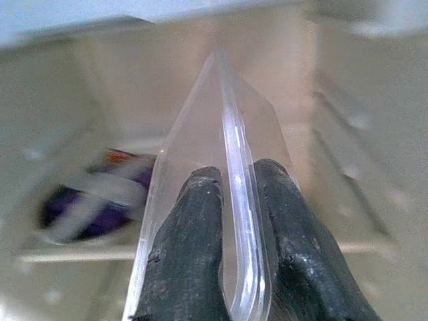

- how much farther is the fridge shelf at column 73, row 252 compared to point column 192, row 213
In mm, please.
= 217
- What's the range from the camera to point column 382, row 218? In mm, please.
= 276
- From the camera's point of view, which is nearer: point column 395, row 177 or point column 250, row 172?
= point column 250, row 172
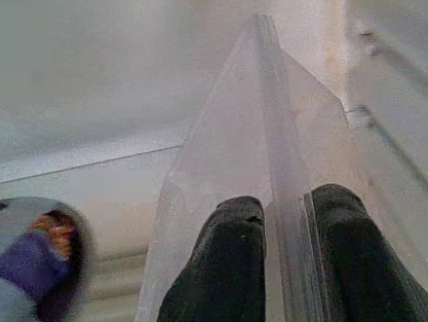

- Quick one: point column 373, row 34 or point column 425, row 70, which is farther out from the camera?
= point column 373, row 34
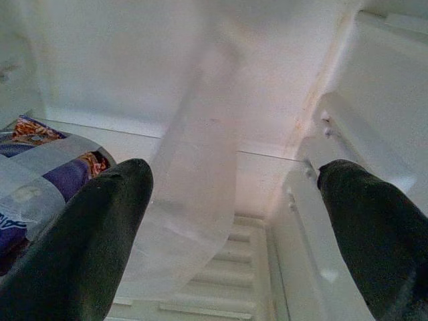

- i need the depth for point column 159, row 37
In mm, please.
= 273
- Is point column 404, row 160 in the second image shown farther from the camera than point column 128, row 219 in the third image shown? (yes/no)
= Yes.
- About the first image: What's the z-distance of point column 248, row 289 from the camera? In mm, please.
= 69
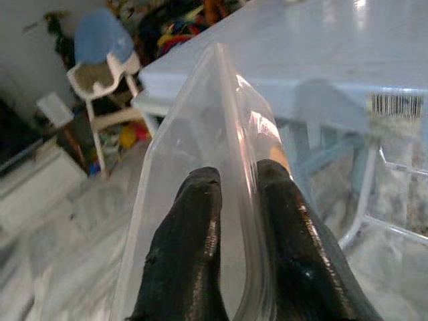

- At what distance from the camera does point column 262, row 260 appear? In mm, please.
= 71
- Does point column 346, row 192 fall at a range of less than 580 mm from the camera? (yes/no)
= No.
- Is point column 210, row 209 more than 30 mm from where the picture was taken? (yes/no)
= Yes.
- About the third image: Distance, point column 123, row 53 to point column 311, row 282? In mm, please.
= 307
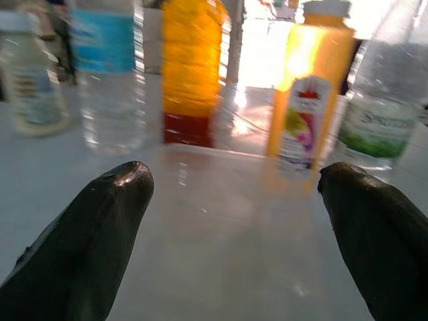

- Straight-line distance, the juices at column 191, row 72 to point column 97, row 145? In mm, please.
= 146
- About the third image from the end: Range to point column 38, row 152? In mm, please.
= 201
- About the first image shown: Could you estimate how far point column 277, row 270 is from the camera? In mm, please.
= 61
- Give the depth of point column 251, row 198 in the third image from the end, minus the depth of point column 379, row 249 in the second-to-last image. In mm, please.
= -464
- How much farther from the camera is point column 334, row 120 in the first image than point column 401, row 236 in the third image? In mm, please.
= 309
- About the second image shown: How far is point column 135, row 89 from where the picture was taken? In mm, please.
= 318
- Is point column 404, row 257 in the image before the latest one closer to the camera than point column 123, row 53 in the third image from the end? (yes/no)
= No.
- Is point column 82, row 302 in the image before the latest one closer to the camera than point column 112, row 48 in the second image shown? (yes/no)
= No.
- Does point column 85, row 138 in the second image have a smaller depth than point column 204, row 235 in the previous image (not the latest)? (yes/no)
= No.
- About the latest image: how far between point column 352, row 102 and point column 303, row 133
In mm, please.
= 69
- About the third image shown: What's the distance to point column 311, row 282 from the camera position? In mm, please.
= 276
